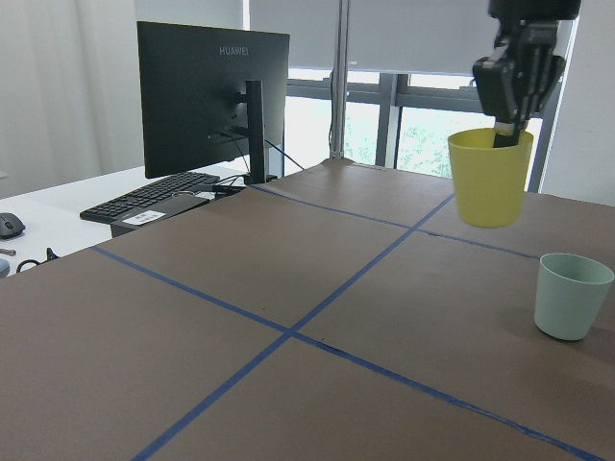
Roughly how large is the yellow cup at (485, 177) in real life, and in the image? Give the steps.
True size ≈ 10.2 cm
Edges: (481, 227), (491, 128)
Size in the image = √((491 - 481)² + (227 - 128)²) = 100 px
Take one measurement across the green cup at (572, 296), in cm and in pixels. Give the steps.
True size ≈ 10.2 cm
Edges: (567, 339), (578, 255)
Size in the image = √((578 - 567)² + (339 - 255)²) = 85 px
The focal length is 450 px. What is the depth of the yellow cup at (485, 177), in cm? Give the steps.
Depth = focal length × true size / size in the image = 450 × 10.2 / 100 = 45.9 cm
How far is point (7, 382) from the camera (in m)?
0.436
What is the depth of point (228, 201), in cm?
94.8
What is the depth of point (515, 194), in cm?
45.4
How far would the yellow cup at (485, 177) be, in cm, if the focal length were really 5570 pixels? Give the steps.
Depth = focal length × true size / size in the image = 5570 × 10.2 / 100 = 568.1 cm
